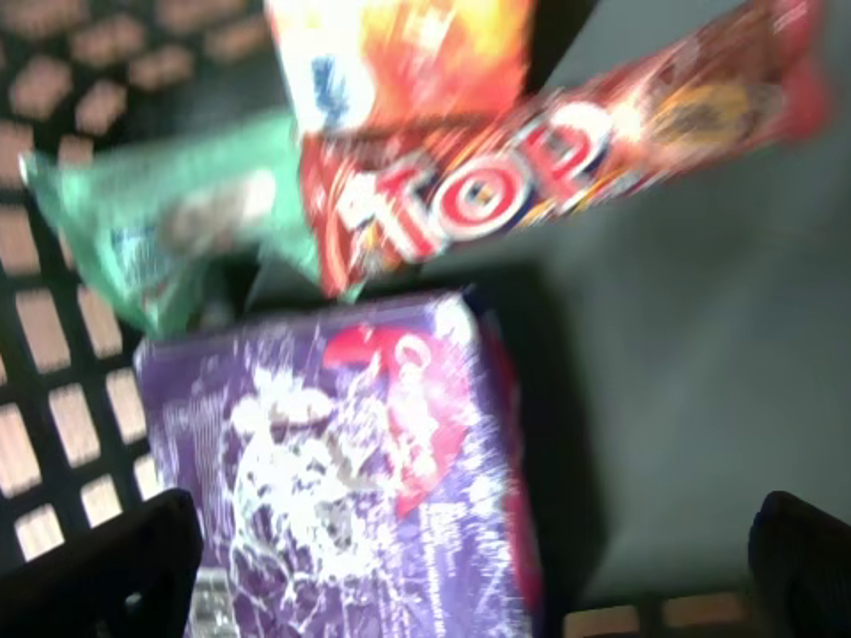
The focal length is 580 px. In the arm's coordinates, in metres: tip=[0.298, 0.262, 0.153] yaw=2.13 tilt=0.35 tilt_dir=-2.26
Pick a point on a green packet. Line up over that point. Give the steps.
Green packet: pixel (188, 201)
Going straight down, the gripper lands at: (503, 397)
Offset right in the picture ≈ -0.109 m
Offset up in the picture ≈ 0.061 m
Picture right, in the arm's axes = (cos(yaw), sin(yaw)) = (cos(2.13), sin(2.13)) = (-0.531, 0.848)
Picture up, in the arm's axes = (-sin(yaw), cos(yaw)) = (-0.848, -0.531)
Move = offset right × picture right + offset up × picture up = -0.109 × (-0.531, 0.848) + 0.061 × (-0.848, -0.531) = (0.006, -0.125) m
Goal = tip + move = (0.298, 0.262) + (0.006, -0.125) = (0.304, 0.137) m
Length of the move = √(0.006² + (-0.125)²) = 0.125 m
Lined up already (within 0.02 m)? 0.125 ≥ 0.02, so no
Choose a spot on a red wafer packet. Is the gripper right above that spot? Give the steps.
Red wafer packet: pixel (412, 192)
Going straight down, the gripper lands at: (503, 397)
Offset right in the picture ≈ -0.030 m
Offset up in the picture ≈ 0.062 m
Picture right, in the arm's axes = (cos(yaw), sin(yaw)) = (cos(2.13), sin(2.13)) = (-0.531, 0.848)
Picture up, in the arm's axes = (-sin(yaw), cos(yaw)) = (-0.848, -0.531)
Move = offset right × picture right + offset up × picture up = -0.030 × (-0.531, 0.848) + 0.062 × (-0.848, -0.531) = (-0.037, -0.058) m
Goal = tip + move = (0.298, 0.262) + (-0.037, -0.058) = (0.261, 0.204) m
Length of the move = √((-0.037)² + (-0.058)²) = 0.069 m
Lined up (within 0.02 m)? 0.069 ≥ 0.02, so no
